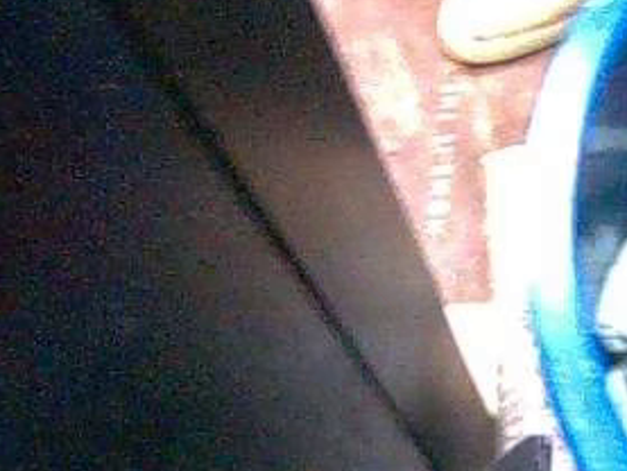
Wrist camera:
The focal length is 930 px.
farther from camera: point (496, 148) or point (614, 338)?
Answer:
point (496, 148)
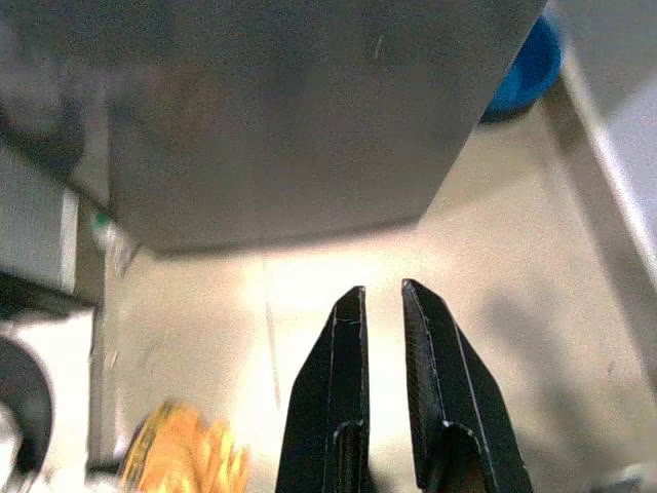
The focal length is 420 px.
farther from camera: point (582, 296) or point (26, 441)?
Answer:
point (582, 296)
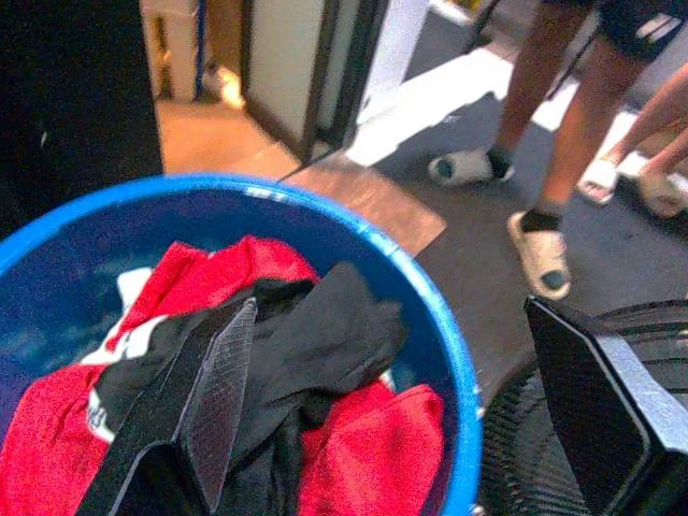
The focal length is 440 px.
farther from camera: point (301, 212) or point (15, 332)?
Answer:
point (301, 212)
